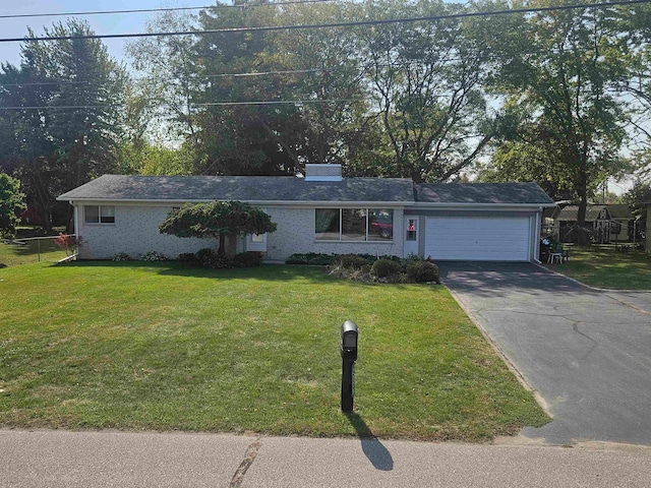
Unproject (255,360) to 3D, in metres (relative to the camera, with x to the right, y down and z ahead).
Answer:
(-0.93, 1.55, 6.24)

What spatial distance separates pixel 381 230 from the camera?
18.9 meters

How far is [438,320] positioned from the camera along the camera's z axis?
8.65 m

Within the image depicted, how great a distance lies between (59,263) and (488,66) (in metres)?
23.7

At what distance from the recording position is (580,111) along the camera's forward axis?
26.9 meters

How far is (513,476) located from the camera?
3.64m

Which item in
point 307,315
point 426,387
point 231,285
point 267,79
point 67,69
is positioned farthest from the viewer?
point 67,69

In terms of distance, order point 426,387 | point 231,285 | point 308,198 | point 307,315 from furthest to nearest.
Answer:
1. point 308,198
2. point 231,285
3. point 307,315
4. point 426,387

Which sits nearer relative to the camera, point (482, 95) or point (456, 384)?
point (456, 384)

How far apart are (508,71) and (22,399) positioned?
1050 inches

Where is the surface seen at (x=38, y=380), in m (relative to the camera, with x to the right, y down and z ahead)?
(-3.39, 1.61, 5.53)

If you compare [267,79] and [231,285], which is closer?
[231,285]

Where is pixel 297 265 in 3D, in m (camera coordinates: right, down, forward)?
(-1.05, 0.82, 17.58)

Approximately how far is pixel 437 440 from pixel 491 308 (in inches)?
252

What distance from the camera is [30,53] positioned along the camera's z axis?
121 feet

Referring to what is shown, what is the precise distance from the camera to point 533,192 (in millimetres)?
20516

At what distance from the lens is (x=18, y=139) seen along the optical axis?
3600 cm

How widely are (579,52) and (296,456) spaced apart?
28074 mm

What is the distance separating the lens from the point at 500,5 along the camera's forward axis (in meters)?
25.3

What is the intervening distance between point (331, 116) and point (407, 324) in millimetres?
22013

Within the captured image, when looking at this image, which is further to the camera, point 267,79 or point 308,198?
point 267,79

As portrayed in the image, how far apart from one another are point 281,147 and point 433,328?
25.3 metres

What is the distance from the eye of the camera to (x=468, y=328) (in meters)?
8.12
